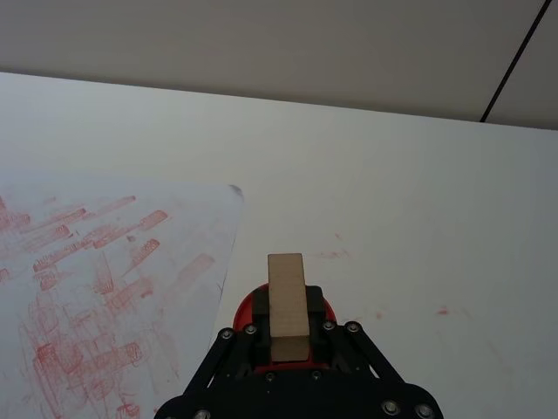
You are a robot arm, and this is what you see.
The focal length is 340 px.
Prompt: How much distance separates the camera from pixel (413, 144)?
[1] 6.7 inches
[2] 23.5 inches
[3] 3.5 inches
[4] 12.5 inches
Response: 4

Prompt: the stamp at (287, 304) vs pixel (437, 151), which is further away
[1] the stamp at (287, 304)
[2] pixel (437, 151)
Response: 2

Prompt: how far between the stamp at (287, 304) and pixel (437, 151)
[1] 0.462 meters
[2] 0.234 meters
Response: 2

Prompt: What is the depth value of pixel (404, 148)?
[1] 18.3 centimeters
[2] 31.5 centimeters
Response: 2

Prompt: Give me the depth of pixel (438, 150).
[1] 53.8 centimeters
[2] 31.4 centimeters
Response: 2

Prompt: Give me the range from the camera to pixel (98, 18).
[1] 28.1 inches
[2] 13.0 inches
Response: 2

